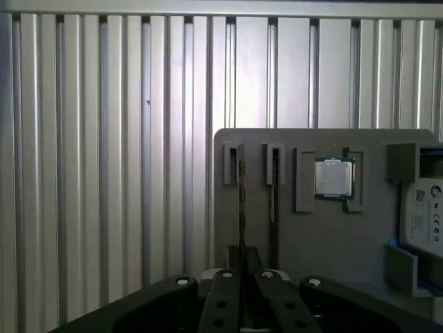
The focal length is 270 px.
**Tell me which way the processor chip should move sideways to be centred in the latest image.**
Left

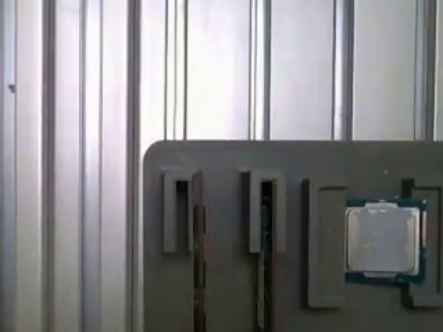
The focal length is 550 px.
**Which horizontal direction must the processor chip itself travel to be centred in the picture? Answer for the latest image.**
Left

